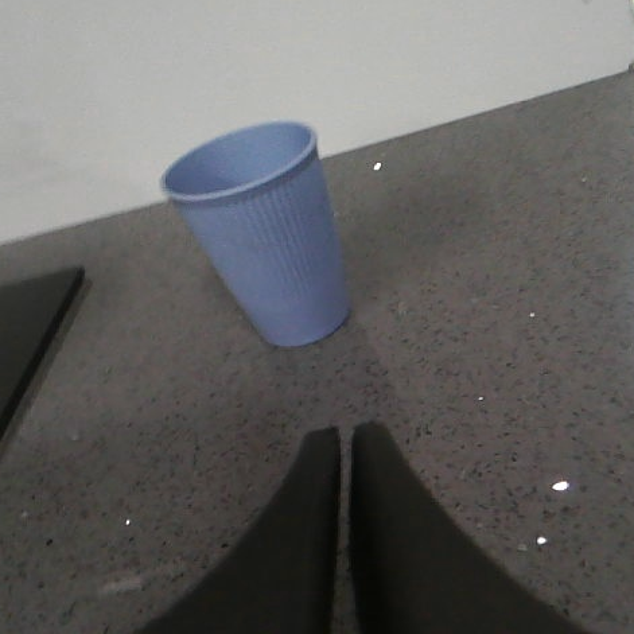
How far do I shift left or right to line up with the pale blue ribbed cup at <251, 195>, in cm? Estimate: 4 cm left.
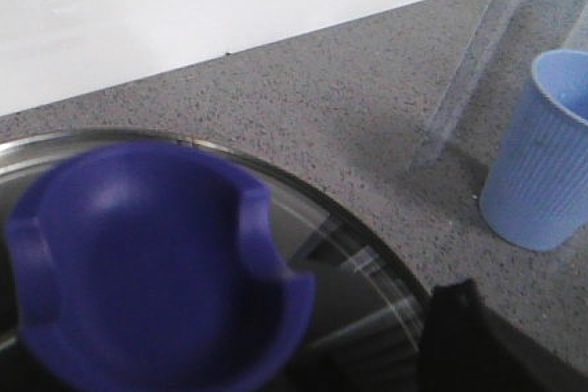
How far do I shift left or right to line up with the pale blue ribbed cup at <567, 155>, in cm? Estimate: 19 cm right.
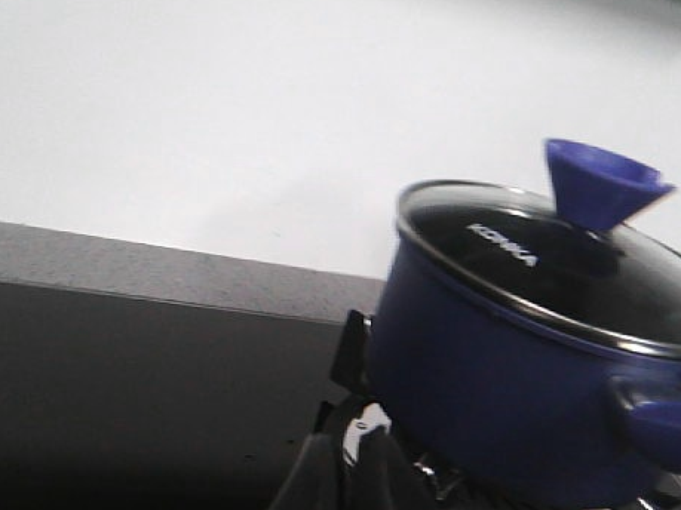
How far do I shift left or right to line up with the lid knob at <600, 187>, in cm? Estimate: 10 cm right.
